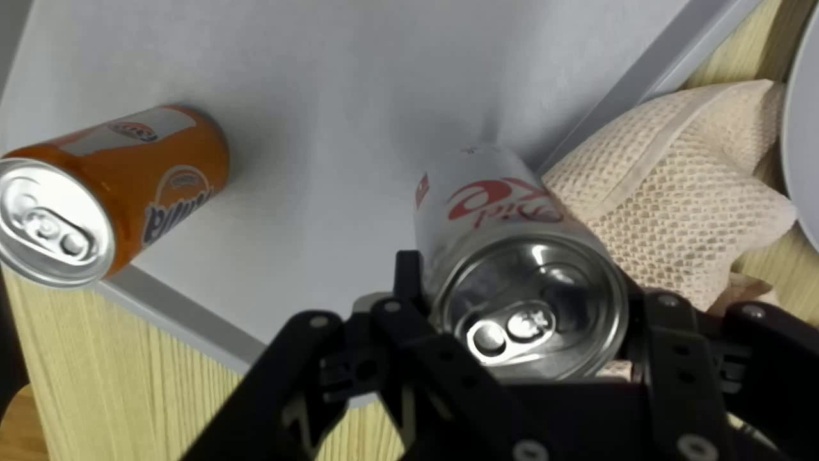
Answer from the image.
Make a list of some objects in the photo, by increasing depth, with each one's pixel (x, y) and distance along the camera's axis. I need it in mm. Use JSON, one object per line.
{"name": "orange soda can", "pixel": [76, 209], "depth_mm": 172}
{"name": "beige cloth", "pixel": [668, 186], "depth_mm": 223}
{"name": "gray tray", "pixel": [331, 114], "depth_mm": 256}

